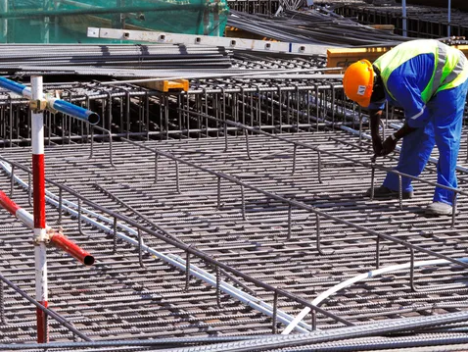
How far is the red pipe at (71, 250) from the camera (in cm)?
481.6
